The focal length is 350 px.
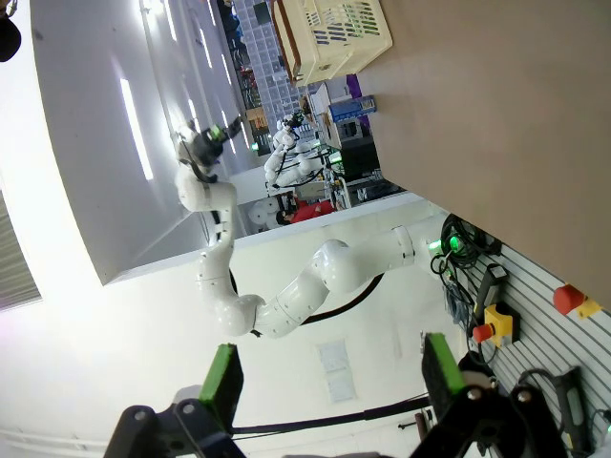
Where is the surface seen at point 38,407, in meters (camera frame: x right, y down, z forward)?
(-2.596, 1.666, 2.290)

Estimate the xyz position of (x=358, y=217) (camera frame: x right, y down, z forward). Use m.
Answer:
(0.269, -0.099, 1.754)

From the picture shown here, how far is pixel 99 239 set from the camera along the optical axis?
2054mm

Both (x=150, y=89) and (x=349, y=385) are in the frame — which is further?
(x=150, y=89)

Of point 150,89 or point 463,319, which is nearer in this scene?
point 463,319

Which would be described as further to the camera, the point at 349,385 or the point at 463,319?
the point at 349,385

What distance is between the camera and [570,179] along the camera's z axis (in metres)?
0.269

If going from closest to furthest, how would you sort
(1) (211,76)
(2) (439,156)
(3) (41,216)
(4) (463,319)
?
1. (2) (439,156)
2. (4) (463,319)
3. (3) (41,216)
4. (1) (211,76)

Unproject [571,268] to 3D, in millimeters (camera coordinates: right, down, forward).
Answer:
(290, 35, 296)

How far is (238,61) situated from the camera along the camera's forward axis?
5882 millimetres

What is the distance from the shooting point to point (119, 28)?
252.8 cm

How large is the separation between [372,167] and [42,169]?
8.193ft

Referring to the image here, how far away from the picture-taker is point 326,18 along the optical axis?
58.9 cm

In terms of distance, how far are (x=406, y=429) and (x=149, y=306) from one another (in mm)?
1934

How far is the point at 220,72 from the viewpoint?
18.057 feet

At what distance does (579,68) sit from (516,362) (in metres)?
0.690

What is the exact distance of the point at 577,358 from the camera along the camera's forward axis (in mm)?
433

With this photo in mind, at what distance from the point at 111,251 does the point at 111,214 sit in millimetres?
290

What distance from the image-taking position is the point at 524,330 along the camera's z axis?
614 millimetres

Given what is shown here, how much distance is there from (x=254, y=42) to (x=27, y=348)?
211.95 inches

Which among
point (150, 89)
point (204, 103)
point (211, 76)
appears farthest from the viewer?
point (211, 76)

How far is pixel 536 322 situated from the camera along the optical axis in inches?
22.35

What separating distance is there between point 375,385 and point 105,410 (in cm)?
215.9
